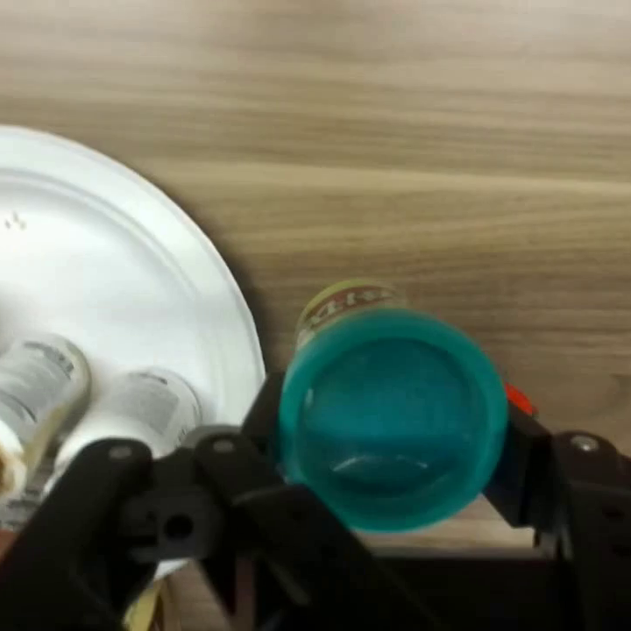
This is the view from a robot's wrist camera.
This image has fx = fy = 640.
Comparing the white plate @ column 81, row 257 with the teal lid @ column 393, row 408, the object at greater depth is the white plate.
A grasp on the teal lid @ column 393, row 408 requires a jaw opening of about 5.1 cm.
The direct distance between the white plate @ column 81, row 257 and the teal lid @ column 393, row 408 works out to 16.8 cm.
